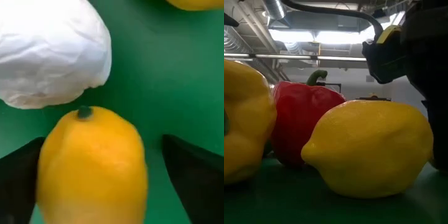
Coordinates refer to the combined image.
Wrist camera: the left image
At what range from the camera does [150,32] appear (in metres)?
0.10

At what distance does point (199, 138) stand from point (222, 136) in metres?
0.01

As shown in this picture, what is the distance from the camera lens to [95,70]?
0.07 meters

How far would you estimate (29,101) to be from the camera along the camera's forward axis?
71 millimetres

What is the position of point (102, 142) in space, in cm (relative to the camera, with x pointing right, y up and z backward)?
(-0.4, -1.0, -7.0)

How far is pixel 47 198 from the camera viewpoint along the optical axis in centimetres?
7.1

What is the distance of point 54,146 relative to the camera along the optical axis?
72 millimetres

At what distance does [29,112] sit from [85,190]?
0.06 metres

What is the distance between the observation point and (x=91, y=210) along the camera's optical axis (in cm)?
6.8

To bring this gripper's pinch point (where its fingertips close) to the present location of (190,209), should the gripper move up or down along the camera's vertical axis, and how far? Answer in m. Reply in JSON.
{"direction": "down", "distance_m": 0.022}

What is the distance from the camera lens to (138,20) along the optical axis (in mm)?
96

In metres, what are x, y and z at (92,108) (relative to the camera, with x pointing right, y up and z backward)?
(-0.008, 0.001, -0.081)

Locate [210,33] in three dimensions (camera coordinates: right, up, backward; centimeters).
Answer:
(4.4, 3.6, -9.9)

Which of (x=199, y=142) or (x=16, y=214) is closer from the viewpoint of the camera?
(x=16, y=214)

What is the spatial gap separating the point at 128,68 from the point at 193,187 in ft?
0.20

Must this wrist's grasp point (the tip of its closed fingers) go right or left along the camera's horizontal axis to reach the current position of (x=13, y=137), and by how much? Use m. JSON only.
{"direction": "left", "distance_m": 0.052}

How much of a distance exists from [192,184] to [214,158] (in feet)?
0.04

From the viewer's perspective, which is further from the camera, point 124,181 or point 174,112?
point 174,112

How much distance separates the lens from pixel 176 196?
0.401 ft

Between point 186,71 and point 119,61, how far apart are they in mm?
32

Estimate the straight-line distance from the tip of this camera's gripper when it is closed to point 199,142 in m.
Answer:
0.05

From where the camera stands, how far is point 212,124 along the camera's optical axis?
111 mm

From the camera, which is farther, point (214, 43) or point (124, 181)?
point (214, 43)

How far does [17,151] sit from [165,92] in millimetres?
76

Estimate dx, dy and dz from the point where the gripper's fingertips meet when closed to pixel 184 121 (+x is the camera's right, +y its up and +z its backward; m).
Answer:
(0.042, 0.013, 0.000)
